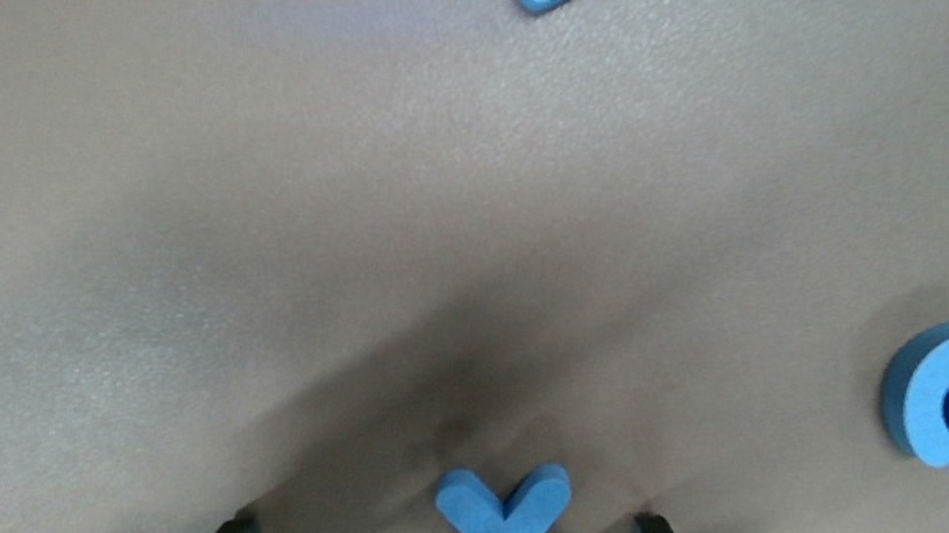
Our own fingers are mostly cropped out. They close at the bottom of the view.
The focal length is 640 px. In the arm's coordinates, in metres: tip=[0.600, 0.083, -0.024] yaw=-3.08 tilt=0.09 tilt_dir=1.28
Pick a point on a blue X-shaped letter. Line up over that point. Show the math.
Blue X-shaped letter: pixel (506, 532)
Spot straight below the gripper: (447, 527)
Offset right in the image ≈ 0.016 m
Offset up in the image ≈ 0.013 m
Image right, in the arm's axes = (cos(yaw), sin(yaw)) = (cos(-3.08), sin(-3.08)) = (-0.998, -0.062)
Image up, in the arm's axes = (-sin(yaw), cos(yaw)) = (0.062, -0.998)
Move = offset right · image right + offset up · image up = 0.016 · (-0.998, -0.062) + 0.013 · (0.062, -0.998) = (-0.015, -0.014) m
New position = tip + move = (0.600, 0.083) + (-0.015, -0.014) = (0.585, 0.069) m
Distance to move = √((-0.015)² + (-0.014)²) = 0.021 m
Already lined up (within 0.02 m)? 0.021 ≥ 0.02, so no
